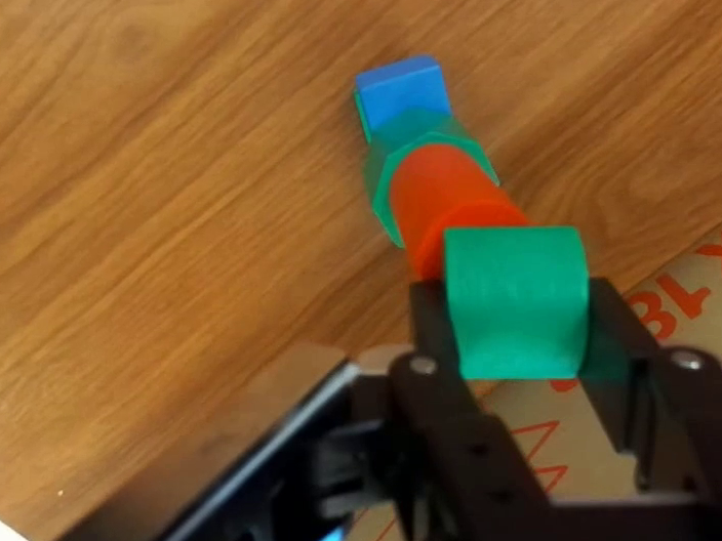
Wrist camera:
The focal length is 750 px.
How far from the camera would you say the spot at x=19, y=44 is? Answer: 0.29 metres
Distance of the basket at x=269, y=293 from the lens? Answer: I don't see any basket in this image.
Depth reading at the green block at x=519, y=303? Answer: 0.15 metres
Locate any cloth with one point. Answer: I don't see any cloth in this image.
